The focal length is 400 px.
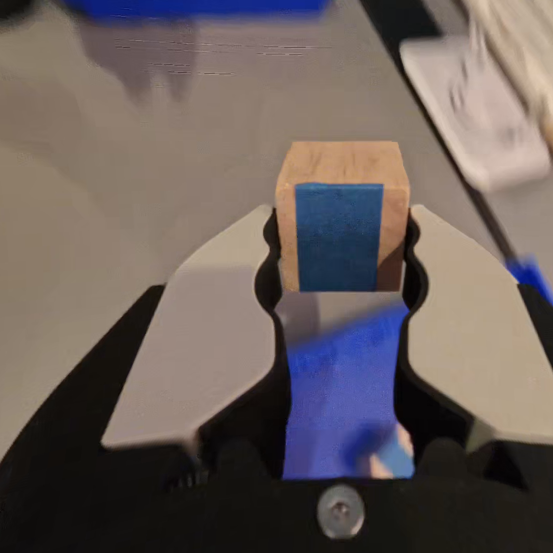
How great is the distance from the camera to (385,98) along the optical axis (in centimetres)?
46.9

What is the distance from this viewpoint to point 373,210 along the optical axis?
11.2cm

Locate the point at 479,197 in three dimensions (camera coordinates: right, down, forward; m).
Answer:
(0.251, -0.099, 0.451)

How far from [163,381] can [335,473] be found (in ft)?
0.98

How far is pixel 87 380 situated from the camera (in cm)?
8.1

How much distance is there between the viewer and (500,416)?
0.06m

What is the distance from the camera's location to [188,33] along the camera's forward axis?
44.0cm

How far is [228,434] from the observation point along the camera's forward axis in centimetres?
7.3

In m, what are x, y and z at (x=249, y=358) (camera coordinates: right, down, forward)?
(-0.004, 0.015, 0.080)

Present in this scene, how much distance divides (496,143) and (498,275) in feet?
1.62

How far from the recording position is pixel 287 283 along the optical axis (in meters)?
0.13

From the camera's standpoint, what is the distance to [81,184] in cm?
36.9

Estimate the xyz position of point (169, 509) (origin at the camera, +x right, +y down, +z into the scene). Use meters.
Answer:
(-0.012, 0.028, 0.057)

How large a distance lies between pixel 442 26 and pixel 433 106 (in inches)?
7.10

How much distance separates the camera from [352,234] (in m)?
0.12
